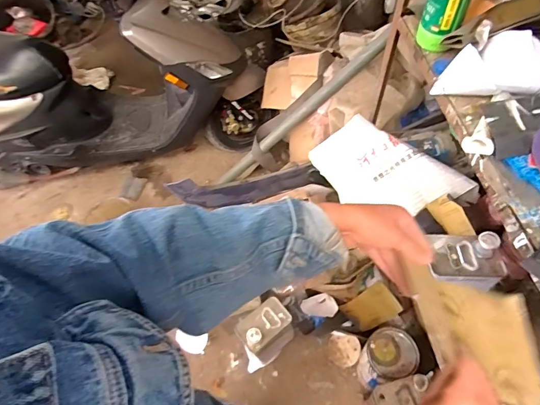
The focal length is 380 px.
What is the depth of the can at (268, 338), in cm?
131.9
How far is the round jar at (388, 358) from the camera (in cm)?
128.7
